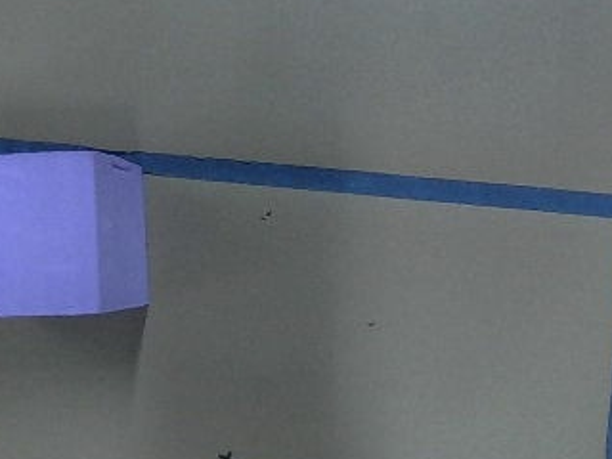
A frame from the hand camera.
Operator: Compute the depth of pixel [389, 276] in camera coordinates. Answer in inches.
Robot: 15.0 in
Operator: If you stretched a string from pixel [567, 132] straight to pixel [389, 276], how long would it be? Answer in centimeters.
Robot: 9.8 cm
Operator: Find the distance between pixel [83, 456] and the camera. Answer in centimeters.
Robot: 39.4 cm
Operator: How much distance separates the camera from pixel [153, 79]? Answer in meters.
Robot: 0.393 m
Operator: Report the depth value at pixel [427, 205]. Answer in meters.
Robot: 0.379 m
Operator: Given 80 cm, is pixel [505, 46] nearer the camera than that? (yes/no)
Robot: Yes
